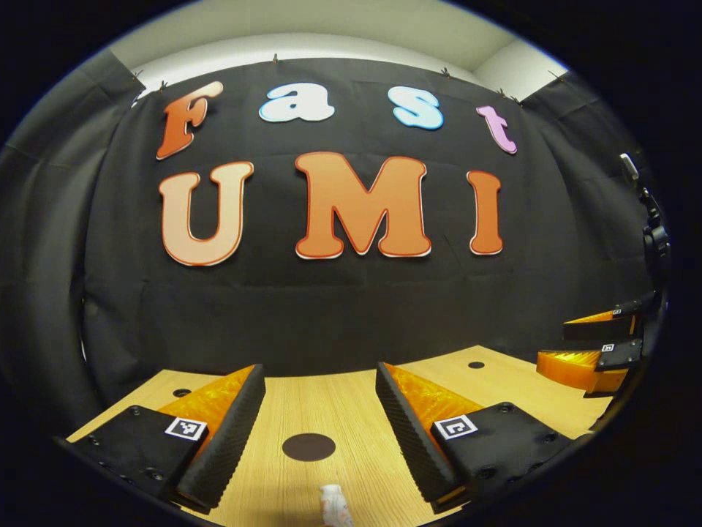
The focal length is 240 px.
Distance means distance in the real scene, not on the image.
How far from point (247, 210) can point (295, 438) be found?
1.810ft

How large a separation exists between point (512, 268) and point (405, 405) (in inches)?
28.03

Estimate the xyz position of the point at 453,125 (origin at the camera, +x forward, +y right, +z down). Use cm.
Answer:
(59.5, 35.5, -51.4)

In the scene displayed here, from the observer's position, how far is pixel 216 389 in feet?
0.285

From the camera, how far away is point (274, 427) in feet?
1.032

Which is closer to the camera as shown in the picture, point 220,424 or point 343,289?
point 220,424

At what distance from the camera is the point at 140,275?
442mm

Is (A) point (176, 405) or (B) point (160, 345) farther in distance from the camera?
(B) point (160, 345)

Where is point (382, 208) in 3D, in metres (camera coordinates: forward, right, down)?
(0.570, 0.082, -0.157)

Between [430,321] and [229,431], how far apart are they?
2.120 feet

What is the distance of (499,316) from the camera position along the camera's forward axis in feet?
2.093

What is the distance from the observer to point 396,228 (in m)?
0.584

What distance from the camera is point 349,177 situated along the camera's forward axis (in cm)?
54.3

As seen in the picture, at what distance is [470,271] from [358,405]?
51.5 cm

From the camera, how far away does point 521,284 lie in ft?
1.946

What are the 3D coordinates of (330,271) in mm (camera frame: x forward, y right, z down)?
(558, -48, 23)

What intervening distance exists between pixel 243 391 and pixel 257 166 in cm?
55.7

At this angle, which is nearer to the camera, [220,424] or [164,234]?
[220,424]

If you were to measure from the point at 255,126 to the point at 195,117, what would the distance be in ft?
0.700

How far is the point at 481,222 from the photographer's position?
62.6 centimetres

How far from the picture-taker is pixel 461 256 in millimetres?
640
